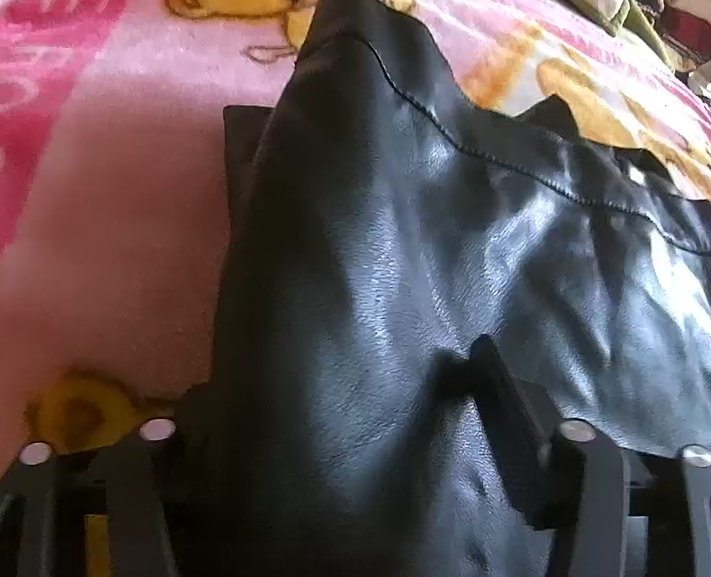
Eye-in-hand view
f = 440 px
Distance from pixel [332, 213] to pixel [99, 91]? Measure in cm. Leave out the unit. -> 15
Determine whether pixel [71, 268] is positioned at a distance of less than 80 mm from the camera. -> No.
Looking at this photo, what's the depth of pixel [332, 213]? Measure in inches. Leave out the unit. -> 4
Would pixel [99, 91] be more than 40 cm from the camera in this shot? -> No.
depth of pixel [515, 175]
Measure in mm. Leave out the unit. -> 167
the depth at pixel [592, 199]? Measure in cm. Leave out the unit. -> 19
